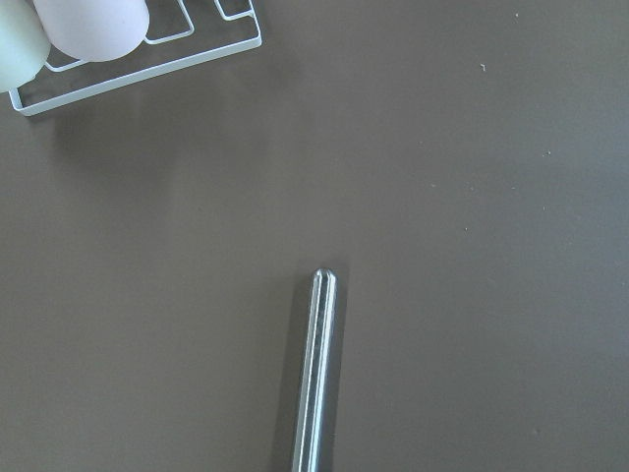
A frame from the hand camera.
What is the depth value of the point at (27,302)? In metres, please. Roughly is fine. 0.40
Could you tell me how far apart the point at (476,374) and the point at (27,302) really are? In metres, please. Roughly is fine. 0.40
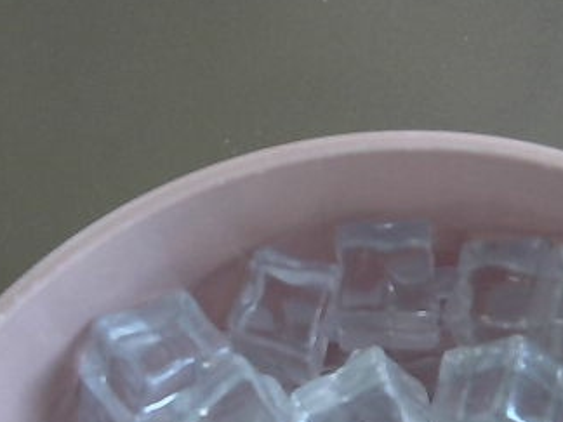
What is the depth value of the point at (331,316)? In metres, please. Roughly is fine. 0.17
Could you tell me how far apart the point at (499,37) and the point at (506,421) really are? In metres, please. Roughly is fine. 0.13
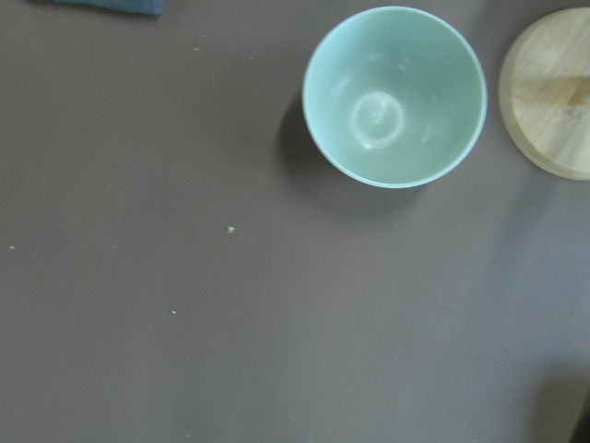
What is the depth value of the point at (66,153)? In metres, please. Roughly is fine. 0.35
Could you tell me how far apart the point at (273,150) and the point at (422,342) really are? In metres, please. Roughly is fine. 0.20
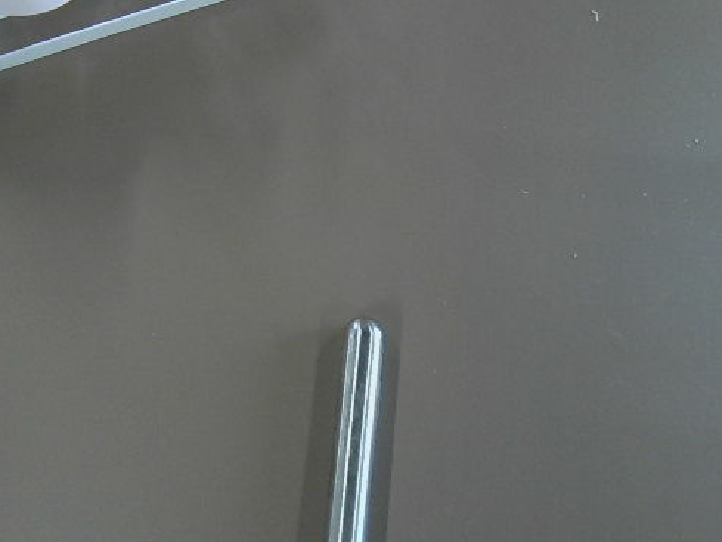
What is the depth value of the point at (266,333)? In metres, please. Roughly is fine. 0.41
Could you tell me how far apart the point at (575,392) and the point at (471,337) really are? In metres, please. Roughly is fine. 0.07
